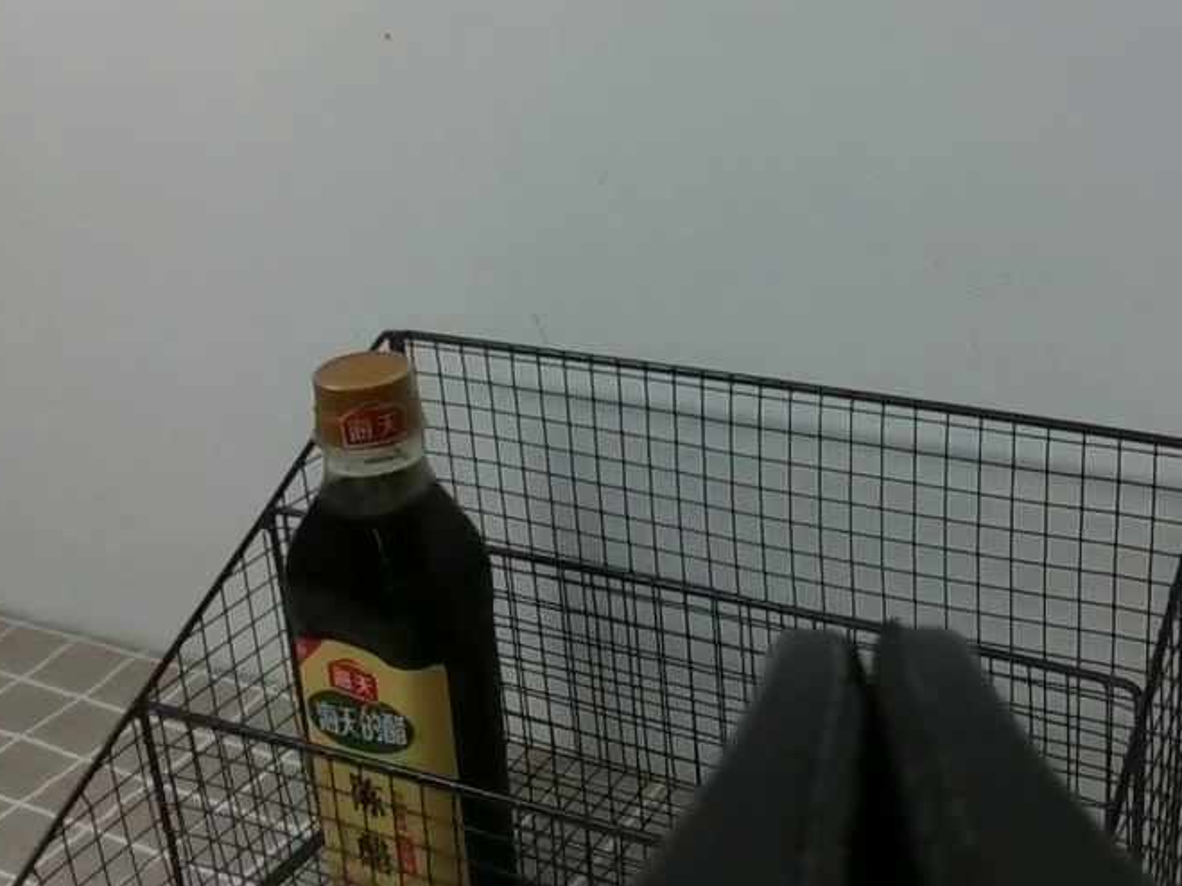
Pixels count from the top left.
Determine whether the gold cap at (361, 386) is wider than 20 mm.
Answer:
yep
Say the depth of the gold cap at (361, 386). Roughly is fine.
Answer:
553 mm
